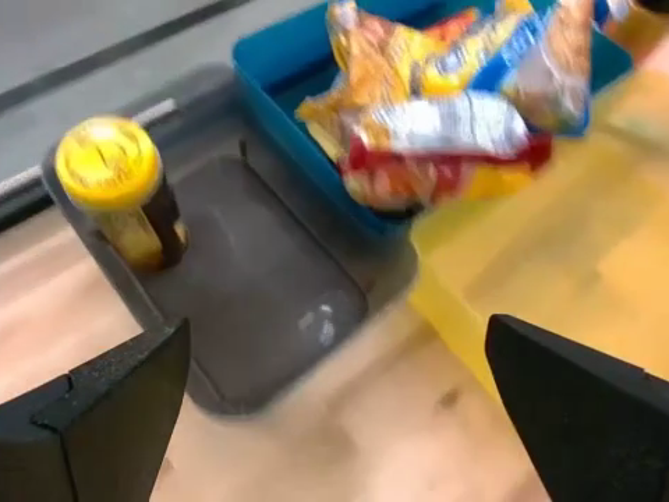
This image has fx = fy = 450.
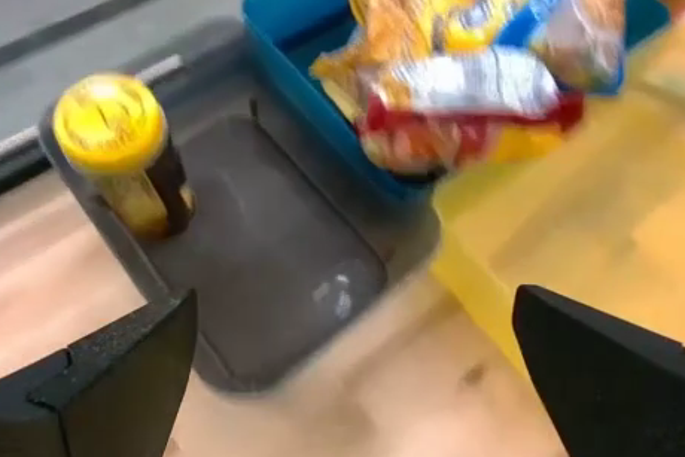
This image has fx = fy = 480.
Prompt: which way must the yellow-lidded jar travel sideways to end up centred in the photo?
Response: right

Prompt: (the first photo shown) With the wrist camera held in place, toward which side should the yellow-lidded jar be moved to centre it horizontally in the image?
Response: right

